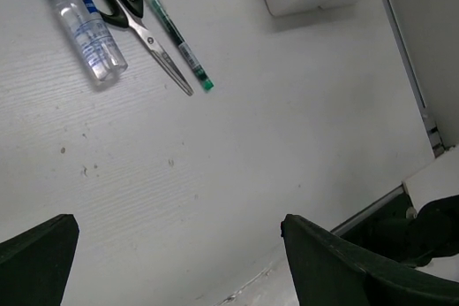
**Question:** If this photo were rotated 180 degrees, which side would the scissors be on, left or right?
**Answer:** right

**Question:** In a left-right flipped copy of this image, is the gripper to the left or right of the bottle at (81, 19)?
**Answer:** left

